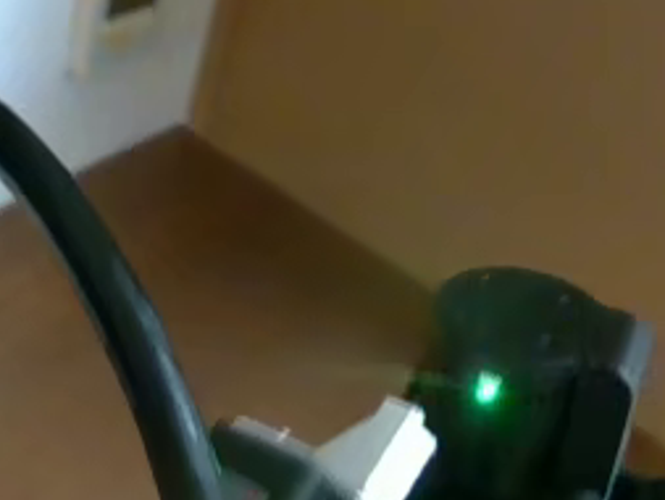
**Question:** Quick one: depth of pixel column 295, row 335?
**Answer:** 0.871 m, roughly.

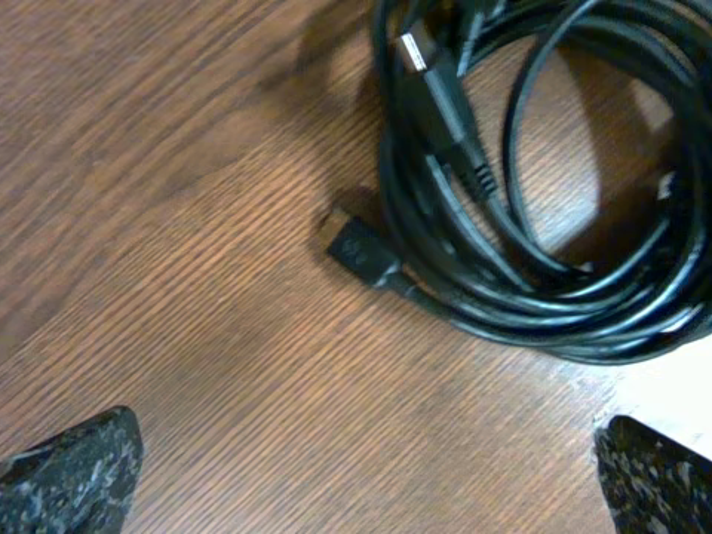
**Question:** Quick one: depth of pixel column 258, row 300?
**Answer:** 0.157 m, roughly.

